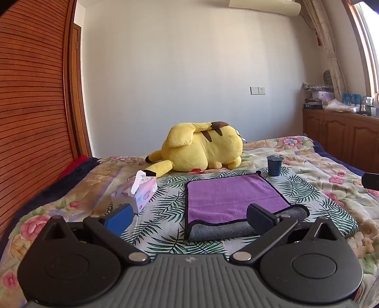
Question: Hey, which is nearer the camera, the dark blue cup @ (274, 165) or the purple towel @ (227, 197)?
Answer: purple towel

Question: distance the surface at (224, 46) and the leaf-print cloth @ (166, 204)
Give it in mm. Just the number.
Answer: 1744

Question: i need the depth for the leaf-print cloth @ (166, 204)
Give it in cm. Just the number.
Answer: 51.4

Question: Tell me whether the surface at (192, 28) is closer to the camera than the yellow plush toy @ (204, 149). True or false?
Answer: False

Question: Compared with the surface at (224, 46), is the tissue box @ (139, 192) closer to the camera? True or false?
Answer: True

